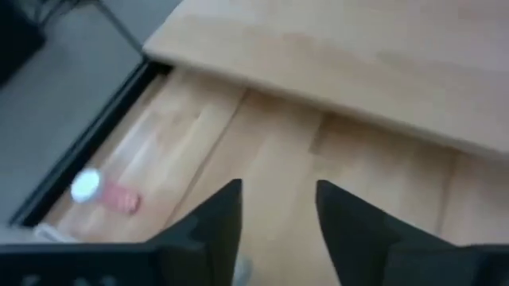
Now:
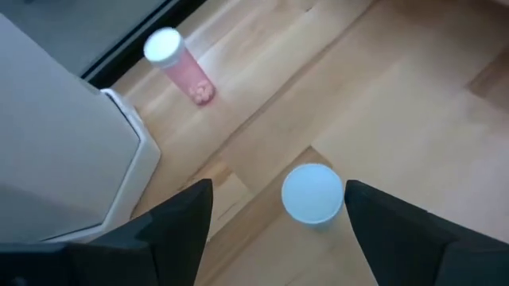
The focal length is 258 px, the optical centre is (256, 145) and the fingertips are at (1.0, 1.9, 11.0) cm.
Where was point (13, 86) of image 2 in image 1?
out of view
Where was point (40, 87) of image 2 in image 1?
out of view
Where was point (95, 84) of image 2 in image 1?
[28, 224]
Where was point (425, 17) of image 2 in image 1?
[274, 108]
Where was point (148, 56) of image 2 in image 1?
[74, 195]
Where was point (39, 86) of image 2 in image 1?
out of view
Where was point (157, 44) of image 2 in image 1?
[80, 186]
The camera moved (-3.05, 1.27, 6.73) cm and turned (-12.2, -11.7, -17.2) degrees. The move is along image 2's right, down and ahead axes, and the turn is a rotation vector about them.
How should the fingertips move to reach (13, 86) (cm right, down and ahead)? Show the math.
In image 1: out of view, so can't triangulate
Estimated depth ~ 11.7 cm
Right of the camera ~ -11.2 cm
Down from the camera ~ -2.7 cm
Offset = (right, down, depth) - fingertips = (-11.2, -2.7, 11.7) - (1.0, 1.9, 11.0) = (-12.2, -4.6, 0.7) cm
Would the fingertips close on that exact spot? no
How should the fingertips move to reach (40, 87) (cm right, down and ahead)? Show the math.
In image 1: out of view, so can't triangulate
Estimated depth ~ 13.1 cm
Right of the camera = (x - centre x) * depth / focal length = (40 - 256) * 13.1 / 258 = -11.0 cm
Down from the camera = (y - centre y) * depth / focal length = (87 - 145) * 13.1 / 258 = -2.9 cm
Offset = (right, down, depth) - fingertips = (-11.0, -2.9, 13.1) - (1.0, 1.9, 11.0) = (-12.0, -4.8, 2.1) cm
Would the fingertips close on that exact spot? no
